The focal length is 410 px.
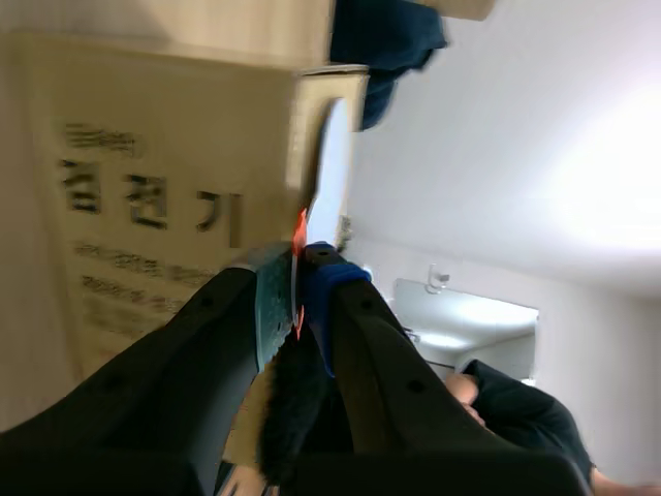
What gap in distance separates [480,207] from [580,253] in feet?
2.030

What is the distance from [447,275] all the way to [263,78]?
2550 mm

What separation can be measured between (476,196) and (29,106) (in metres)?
1.880

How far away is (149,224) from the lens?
14.8cm

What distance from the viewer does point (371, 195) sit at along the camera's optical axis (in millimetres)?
2133

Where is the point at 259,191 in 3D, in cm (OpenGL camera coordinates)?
(-2.5, 1.8, -13.2)

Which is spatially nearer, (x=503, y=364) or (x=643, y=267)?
(x=643, y=267)

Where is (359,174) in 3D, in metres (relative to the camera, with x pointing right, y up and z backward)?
(0.110, 0.346, -1.964)

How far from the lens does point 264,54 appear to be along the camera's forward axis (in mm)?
331

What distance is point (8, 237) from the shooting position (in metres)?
0.150

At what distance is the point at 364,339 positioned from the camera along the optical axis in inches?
3.05

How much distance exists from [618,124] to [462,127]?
47.7 centimetres

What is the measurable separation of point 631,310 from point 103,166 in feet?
9.251

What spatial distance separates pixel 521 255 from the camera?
2276mm

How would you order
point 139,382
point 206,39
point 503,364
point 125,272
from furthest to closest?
point 503,364 → point 206,39 → point 125,272 → point 139,382

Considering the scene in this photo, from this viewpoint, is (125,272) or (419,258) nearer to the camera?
(125,272)

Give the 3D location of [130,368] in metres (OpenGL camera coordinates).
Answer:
(-0.034, -0.020, -0.066)

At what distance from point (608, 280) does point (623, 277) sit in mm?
97

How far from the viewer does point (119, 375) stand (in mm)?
64

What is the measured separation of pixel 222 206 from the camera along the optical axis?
13.7cm

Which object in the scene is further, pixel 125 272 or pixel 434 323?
pixel 434 323

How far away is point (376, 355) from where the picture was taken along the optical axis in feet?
0.237

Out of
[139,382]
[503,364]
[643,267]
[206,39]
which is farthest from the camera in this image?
[503,364]
